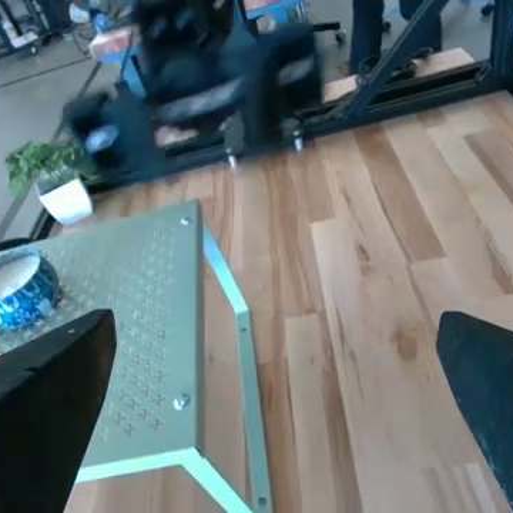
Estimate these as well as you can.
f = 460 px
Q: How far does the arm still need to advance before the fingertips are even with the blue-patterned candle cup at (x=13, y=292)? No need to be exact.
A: 20 centimetres.
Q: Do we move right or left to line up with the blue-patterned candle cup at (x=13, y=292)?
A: Left.
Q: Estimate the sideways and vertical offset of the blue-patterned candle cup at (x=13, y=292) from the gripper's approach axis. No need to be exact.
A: Left: 17 centimetres, down: 8 centimetres.
